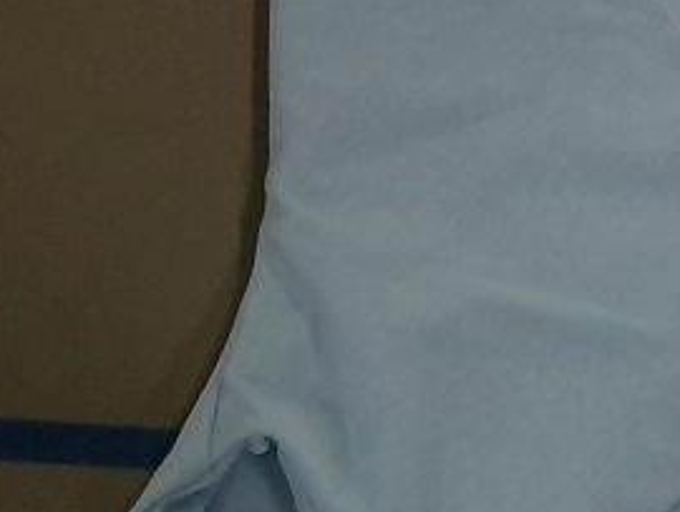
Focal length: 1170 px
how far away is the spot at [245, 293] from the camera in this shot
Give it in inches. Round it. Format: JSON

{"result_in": 11}

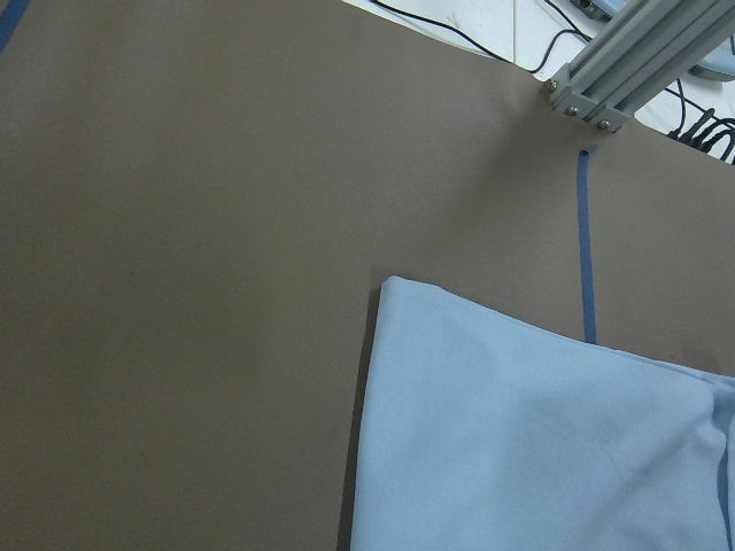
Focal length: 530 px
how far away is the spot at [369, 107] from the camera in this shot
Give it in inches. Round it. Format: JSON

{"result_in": 15}

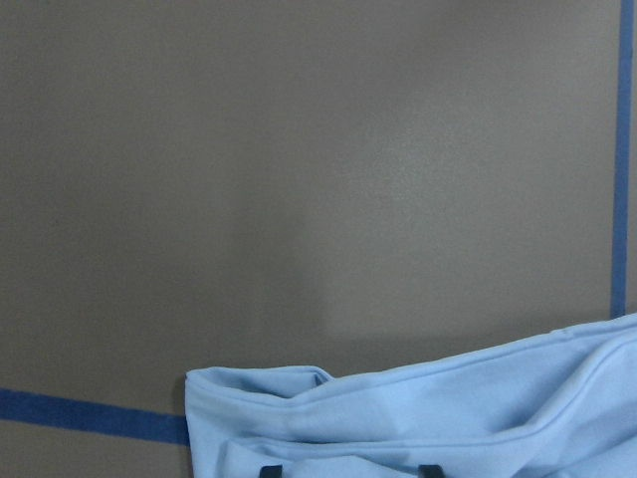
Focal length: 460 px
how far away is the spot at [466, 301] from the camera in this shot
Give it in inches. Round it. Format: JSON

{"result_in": 9}

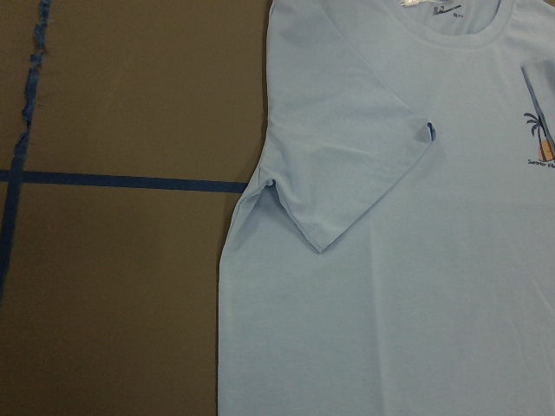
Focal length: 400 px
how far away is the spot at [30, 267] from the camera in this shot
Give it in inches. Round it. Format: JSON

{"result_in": 12}

